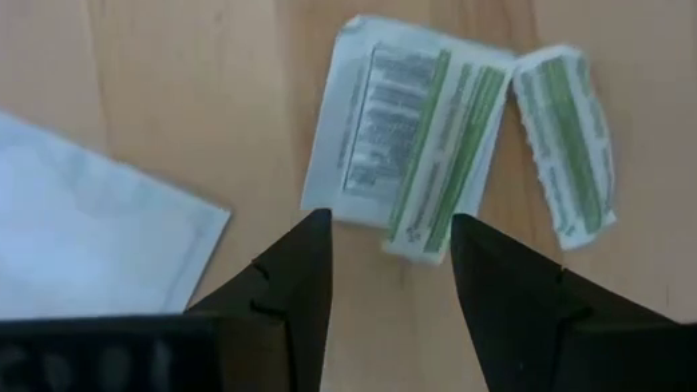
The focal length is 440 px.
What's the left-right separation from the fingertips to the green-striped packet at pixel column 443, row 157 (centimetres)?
1.4 centimetres right.
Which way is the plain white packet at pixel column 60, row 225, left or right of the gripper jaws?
Left.
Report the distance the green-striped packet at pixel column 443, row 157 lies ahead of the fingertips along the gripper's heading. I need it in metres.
~0.020 metres.
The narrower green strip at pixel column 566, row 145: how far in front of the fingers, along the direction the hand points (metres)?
~0.027 metres.
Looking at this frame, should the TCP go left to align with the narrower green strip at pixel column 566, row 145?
Nope.
